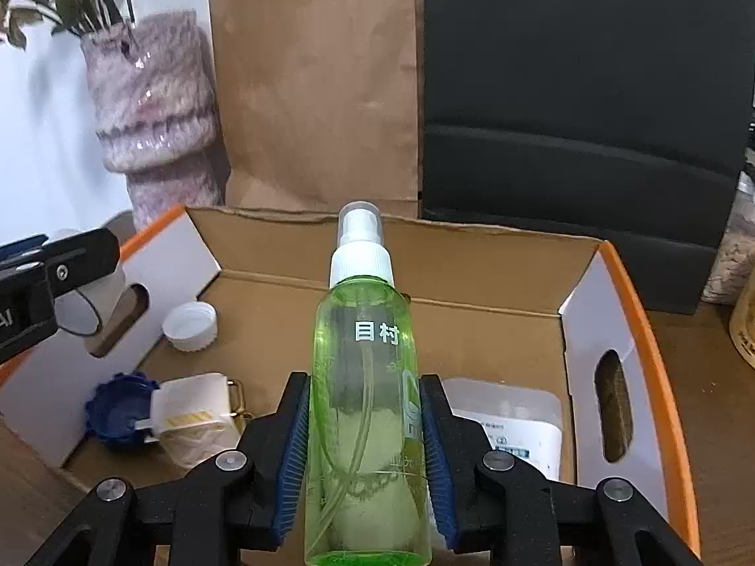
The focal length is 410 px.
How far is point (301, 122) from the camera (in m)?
0.327
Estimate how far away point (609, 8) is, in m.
0.181
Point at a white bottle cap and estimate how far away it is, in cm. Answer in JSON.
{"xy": [190, 326], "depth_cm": 26.5}
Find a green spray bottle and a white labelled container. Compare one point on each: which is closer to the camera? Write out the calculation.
Green spray bottle: at (367, 406), depth ~ 9.7 cm
White labelled container: at (510, 426), depth ~ 15.8 cm
Depths: 9.7 < 15.8
Closer: green spray bottle
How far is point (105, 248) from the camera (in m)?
0.136
